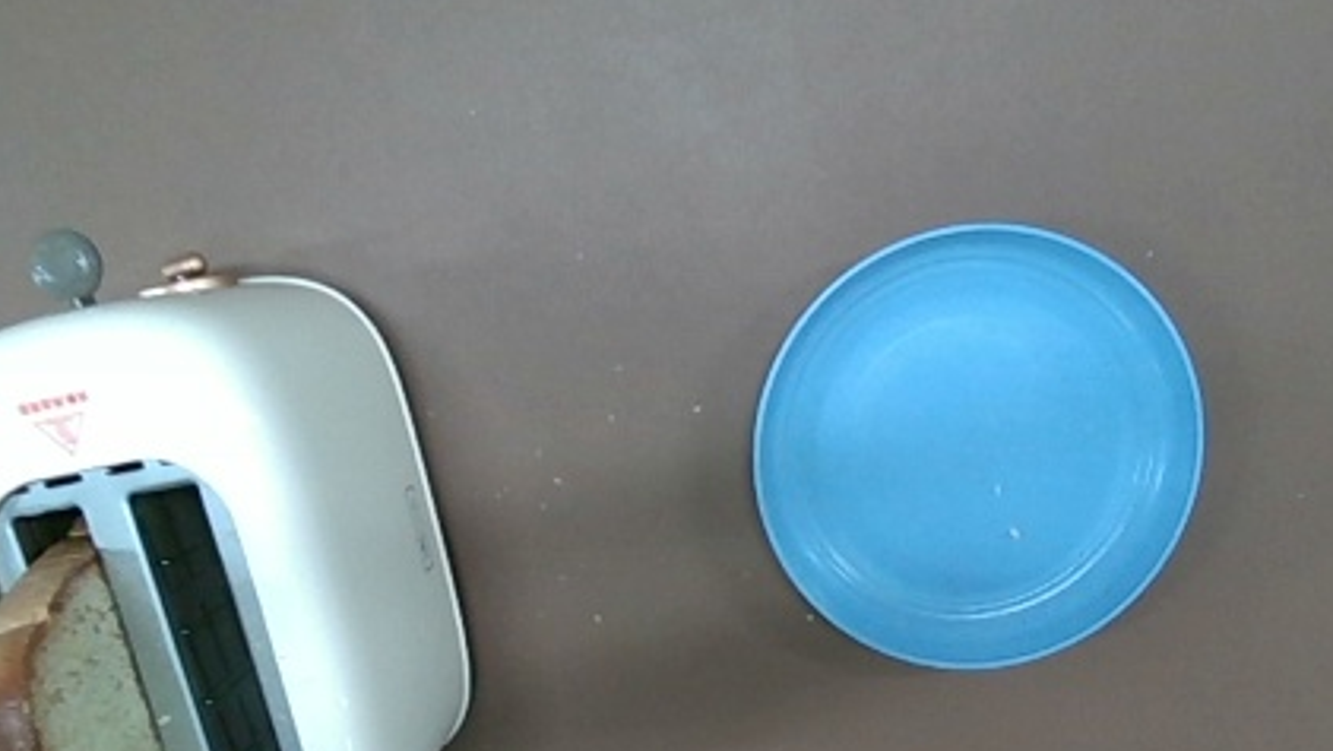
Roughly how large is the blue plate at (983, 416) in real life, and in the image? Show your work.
Actual span ~ 19.7 cm
Edges: (755, 446), (1201, 446)
Span in the image = 1201 - 755 = 446 px
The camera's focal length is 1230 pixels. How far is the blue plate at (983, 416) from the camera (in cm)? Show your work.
Distance = focal length * actual span / span in the image = 1230 * 19.7 / 446 = 54.3 cm
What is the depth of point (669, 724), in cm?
59.7
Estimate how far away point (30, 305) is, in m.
0.548
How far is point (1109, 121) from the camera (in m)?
0.525
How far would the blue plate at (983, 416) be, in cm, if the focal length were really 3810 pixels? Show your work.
Distance = focal length * actual span / span in the image = 3810 * 19.7 / 446 = 168.3 cm
